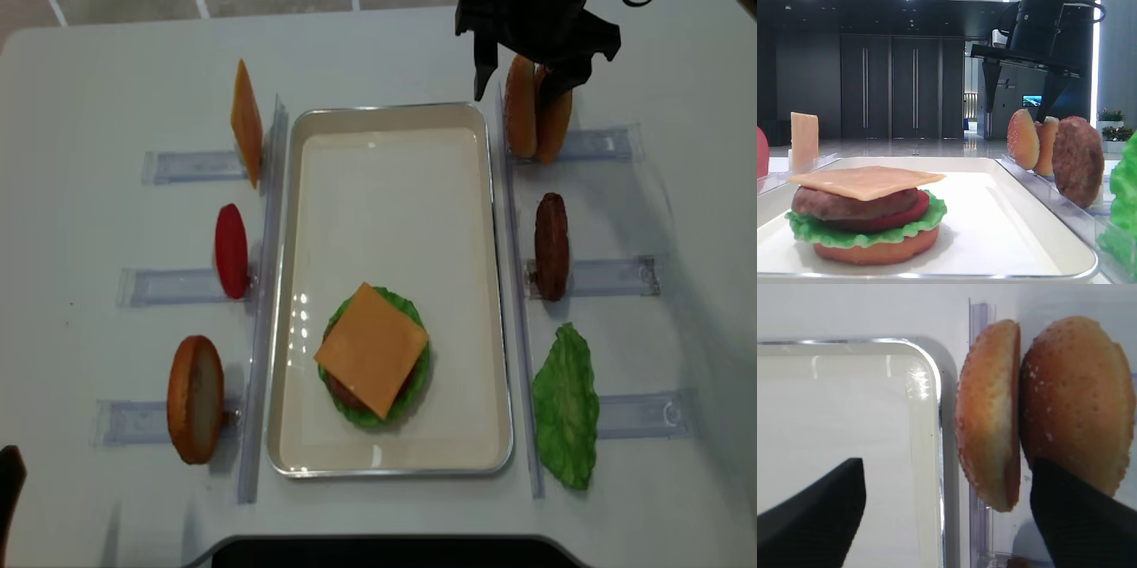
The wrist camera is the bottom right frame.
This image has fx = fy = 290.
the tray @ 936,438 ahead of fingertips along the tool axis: 10 centimeters
